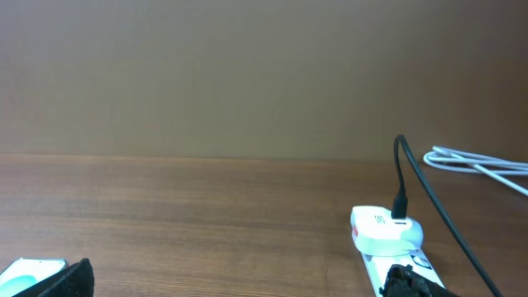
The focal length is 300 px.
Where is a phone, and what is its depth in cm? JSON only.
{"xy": [28, 271], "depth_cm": 34.5}
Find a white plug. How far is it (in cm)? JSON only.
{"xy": [386, 236], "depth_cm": 32.7}
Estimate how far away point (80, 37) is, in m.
0.572
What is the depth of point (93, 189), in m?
0.535
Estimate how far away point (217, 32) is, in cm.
55.0
